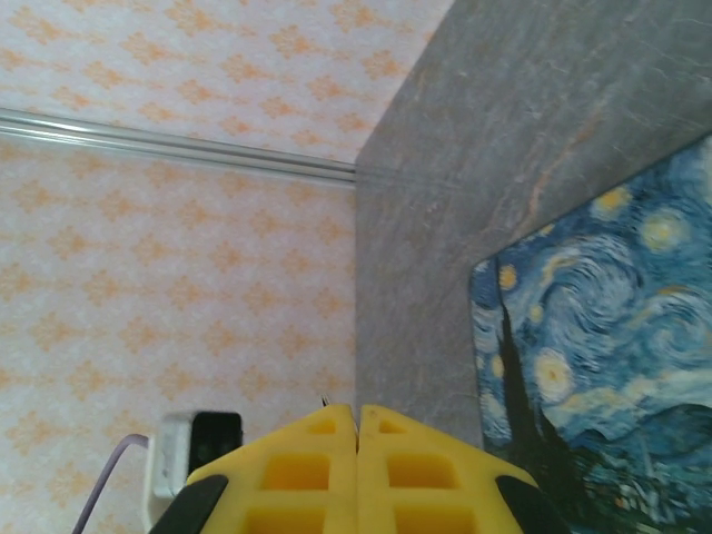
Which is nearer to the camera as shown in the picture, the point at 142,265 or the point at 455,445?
the point at 455,445

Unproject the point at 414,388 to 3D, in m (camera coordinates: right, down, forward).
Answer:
(0.061, 0.142, 0.491)

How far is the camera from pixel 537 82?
33.1 centimetres

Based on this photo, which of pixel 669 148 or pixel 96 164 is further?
pixel 96 164

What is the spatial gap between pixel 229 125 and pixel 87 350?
42.7 centimetres

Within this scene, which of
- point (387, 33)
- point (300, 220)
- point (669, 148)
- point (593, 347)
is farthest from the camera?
point (300, 220)

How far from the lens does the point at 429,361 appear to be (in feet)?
1.512

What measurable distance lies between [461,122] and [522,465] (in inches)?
13.25

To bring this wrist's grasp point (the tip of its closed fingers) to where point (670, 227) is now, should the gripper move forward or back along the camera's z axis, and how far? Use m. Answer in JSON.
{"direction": "forward", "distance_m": 0.051}

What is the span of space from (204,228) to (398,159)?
379mm

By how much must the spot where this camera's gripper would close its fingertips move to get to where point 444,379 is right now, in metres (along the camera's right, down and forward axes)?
(0.082, 0.080, 0.336)

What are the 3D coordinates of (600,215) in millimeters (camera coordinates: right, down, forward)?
(96, -19, 173)

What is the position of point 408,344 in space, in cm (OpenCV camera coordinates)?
(5.7, 9.6, 51.4)

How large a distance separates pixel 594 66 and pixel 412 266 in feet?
0.966

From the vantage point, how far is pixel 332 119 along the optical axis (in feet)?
2.371

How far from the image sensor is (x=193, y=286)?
0.736m

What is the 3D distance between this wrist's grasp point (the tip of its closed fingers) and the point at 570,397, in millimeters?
124

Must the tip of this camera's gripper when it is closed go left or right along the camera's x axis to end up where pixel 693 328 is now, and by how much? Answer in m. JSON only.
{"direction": "right", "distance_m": 0.104}

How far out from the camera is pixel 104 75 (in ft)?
2.046

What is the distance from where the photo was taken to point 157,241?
73.6 centimetres

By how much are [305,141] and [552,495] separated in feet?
2.320

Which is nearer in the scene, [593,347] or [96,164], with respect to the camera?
[593,347]

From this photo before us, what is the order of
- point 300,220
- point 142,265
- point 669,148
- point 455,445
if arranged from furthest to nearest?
point 300,220 > point 142,265 > point 669,148 > point 455,445

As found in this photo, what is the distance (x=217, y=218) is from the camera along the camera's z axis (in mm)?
780

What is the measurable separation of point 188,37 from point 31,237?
40.7cm

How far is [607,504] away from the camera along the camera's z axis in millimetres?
159

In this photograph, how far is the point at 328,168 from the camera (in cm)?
84.7
